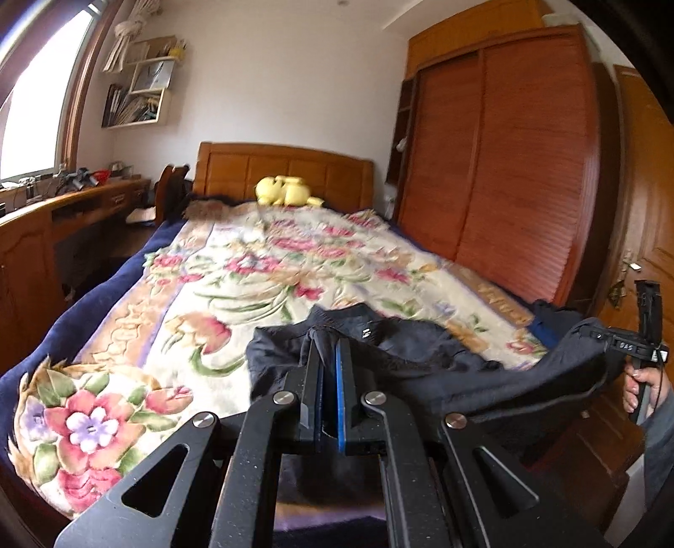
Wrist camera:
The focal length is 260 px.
Q: Taking depth into account, what's the distance between the spot at [363, 134] and the wooden wardrobe seen at [506, 169]?
A: around 1.35 m
Q: Pick the nearer of the spot at [177, 178] and the wooden wardrobe seen at [506, 169].
A: the wooden wardrobe seen at [506, 169]
Q: How far away from the viewer does the spot at [233, 235] sit?
A: around 1.15 m
